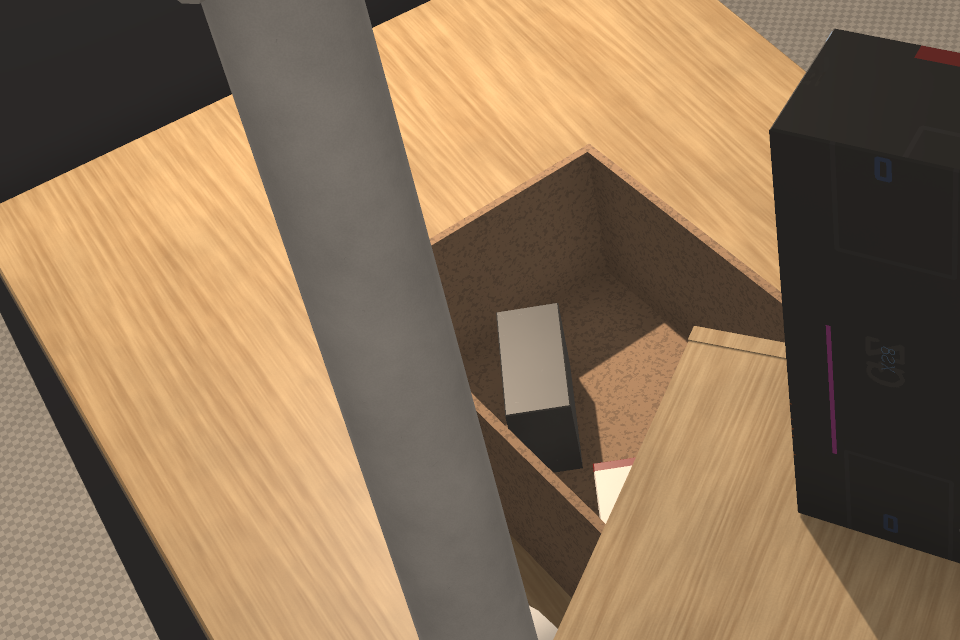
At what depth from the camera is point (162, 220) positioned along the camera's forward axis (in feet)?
5.091

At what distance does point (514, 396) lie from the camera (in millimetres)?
1267

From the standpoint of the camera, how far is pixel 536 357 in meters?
1.288

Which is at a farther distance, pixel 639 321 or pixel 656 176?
pixel 656 176

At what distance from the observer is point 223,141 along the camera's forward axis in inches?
63.34

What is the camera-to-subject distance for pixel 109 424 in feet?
4.606

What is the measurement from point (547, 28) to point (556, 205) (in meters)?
0.334

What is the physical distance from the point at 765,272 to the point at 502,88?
0.313 m

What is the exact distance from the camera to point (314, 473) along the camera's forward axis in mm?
1339

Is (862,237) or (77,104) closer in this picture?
(862,237)

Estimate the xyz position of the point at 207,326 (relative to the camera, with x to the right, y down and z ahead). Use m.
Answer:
(-0.205, 0.005, 1.458)

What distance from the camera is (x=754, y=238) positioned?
1428mm

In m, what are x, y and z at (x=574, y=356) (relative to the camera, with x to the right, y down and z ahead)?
(0.067, 0.026, 1.371)

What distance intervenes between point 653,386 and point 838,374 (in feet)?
1.999

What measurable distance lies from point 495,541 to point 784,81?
71.5 centimetres

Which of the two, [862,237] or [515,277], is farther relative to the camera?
[515,277]

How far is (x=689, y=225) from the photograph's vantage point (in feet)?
4.183

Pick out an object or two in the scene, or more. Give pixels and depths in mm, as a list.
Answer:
- box [539,385]: 1270 mm
